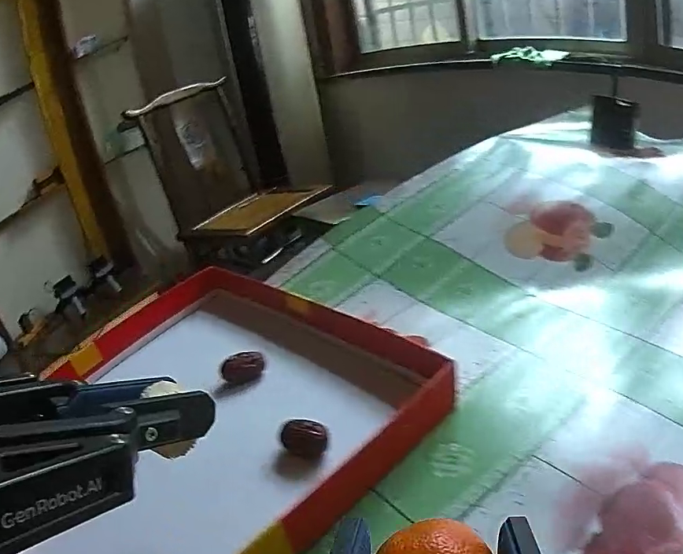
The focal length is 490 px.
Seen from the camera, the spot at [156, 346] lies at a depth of 38 cm.
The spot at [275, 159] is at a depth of 196 cm.
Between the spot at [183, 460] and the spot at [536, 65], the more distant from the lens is the spot at [536, 65].
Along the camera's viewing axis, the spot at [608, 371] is 25 cm out.
